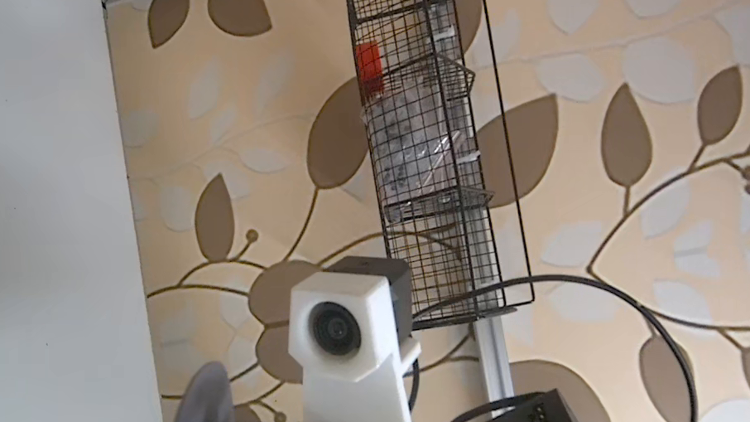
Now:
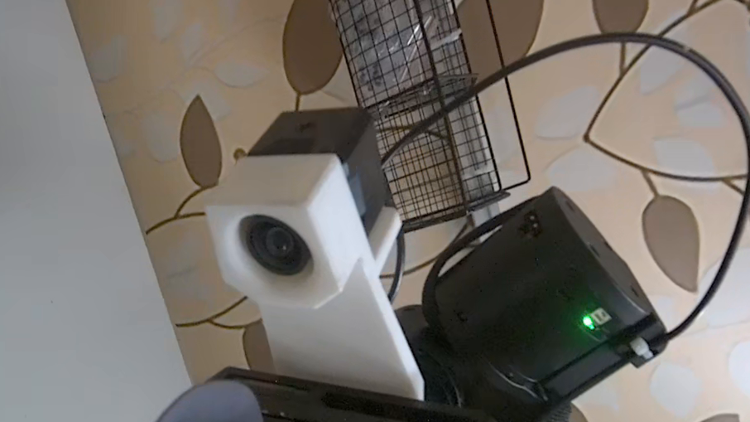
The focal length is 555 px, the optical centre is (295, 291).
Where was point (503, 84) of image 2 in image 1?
[515, 207]
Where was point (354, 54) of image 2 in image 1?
[382, 154]
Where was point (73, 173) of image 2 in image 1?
[89, 224]
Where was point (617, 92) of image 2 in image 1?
[620, 231]
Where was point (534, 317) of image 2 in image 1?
moved
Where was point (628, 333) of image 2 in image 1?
moved
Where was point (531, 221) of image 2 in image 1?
moved
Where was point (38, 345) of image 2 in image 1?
[25, 386]
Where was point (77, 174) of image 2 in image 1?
[93, 225]
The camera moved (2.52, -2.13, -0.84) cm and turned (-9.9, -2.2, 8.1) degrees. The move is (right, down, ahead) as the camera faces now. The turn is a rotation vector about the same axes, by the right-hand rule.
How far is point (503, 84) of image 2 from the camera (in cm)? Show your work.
Same point in image 1: (515, 207)
Lens distortion: small, but non-square pixels can throw off triangulation
Depth ≈ 63.6 cm
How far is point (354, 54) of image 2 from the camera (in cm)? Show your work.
Same point in image 1: (382, 154)
Lens distortion: small, but non-square pixels can throw off triangulation
Depth ≈ 53.5 cm
